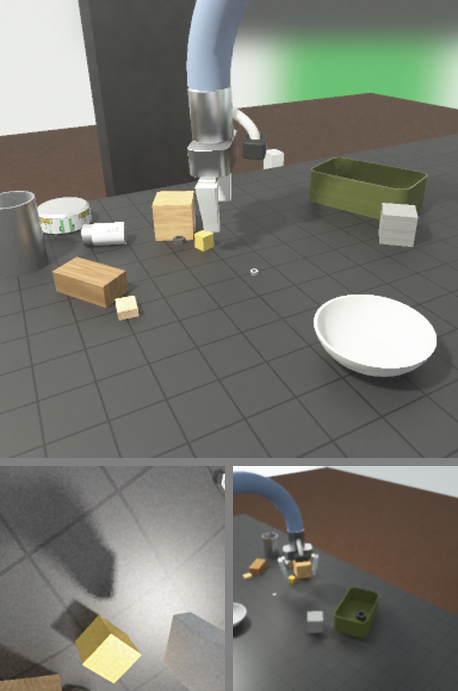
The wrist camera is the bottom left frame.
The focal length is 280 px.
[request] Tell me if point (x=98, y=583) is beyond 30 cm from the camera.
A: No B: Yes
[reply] A
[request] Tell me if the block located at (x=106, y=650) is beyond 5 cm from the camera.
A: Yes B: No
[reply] A
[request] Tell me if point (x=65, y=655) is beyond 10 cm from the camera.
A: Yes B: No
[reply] A
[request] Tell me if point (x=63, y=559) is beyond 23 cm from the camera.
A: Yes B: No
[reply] B
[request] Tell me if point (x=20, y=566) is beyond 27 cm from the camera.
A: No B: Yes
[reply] A
